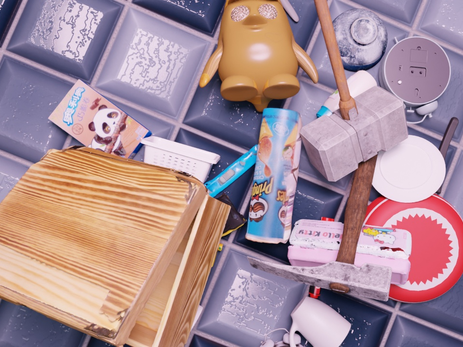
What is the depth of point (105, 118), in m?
0.757
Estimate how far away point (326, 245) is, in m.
0.706
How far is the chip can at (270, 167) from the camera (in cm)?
77.1
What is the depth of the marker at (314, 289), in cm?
80.2
